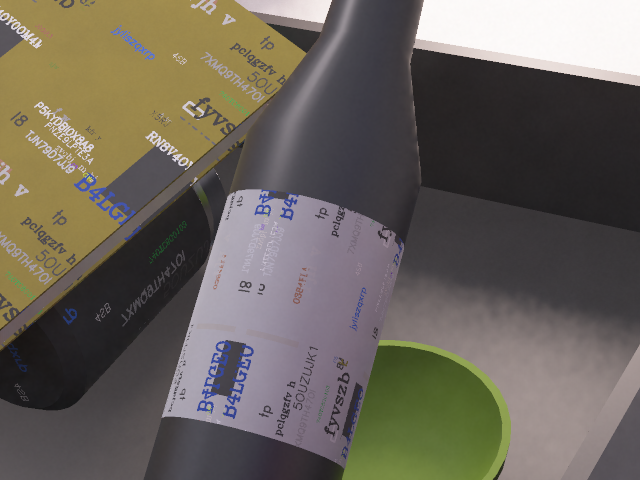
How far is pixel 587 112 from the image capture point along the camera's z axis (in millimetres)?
663

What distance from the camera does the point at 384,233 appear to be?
1.701ft

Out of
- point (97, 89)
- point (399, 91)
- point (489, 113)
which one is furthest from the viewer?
point (489, 113)

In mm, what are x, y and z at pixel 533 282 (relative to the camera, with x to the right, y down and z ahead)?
(87, 17, 669)

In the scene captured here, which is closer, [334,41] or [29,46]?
[334,41]

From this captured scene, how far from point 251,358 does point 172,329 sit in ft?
0.60

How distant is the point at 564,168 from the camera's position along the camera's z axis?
2.251 feet

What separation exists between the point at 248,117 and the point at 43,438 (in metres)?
0.15

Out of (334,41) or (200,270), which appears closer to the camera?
(334,41)

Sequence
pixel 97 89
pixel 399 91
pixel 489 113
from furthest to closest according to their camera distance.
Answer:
pixel 489 113 → pixel 97 89 → pixel 399 91

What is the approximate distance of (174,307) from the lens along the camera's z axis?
687 millimetres

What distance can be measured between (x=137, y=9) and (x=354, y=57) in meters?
0.14

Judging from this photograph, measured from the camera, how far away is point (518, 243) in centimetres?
69.1

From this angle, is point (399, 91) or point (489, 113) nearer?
point (399, 91)

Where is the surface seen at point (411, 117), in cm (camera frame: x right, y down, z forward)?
(3.0, -4.0, 53.8)

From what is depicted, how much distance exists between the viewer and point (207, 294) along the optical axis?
1.694 feet

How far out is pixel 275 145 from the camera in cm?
52.0

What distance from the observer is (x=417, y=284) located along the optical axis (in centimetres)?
67.8

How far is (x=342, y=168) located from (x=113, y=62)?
15.4cm

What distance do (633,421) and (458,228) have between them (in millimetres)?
208

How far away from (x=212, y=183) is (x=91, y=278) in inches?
3.15

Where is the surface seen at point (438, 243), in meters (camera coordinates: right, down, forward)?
(0.050, 0.001, 0.698)

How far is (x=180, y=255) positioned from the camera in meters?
0.65
